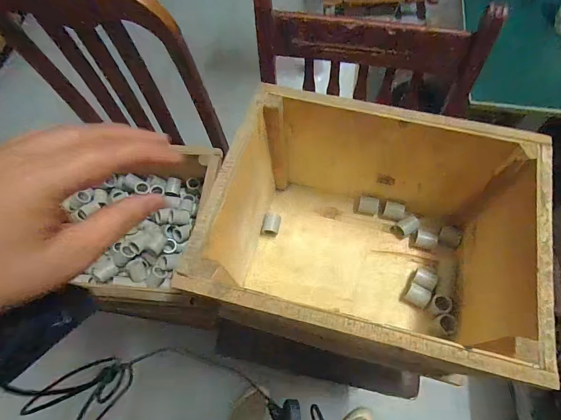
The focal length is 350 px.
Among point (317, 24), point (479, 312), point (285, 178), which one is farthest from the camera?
point (285, 178)

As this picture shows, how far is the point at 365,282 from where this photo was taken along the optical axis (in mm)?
626

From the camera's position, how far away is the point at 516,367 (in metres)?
0.325

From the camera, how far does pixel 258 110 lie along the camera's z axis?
1.613 ft

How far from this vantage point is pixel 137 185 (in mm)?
794

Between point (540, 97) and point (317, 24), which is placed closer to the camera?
point (317, 24)

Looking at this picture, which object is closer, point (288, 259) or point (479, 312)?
point (479, 312)

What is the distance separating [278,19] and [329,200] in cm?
34.2

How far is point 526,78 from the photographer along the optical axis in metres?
0.809

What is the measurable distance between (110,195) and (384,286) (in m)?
0.655

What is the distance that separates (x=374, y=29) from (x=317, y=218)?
0.356 metres

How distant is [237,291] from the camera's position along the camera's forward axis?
1.231 feet

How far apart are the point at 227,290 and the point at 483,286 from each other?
14.95 inches

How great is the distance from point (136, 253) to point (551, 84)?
986 millimetres

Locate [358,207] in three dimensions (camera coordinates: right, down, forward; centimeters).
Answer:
(15.6, -0.4, 68.3)

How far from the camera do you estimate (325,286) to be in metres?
0.623

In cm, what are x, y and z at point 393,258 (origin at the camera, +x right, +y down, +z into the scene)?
(21.3, 9.1, 64.0)

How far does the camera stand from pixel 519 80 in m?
0.827

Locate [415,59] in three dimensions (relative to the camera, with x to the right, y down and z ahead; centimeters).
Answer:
(24.1, -26.9, 60.6)

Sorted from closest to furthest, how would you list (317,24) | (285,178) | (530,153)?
(530,153) < (317,24) < (285,178)

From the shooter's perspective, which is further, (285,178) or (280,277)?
(285,178)

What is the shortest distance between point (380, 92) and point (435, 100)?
0.335ft

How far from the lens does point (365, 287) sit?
2.036 feet
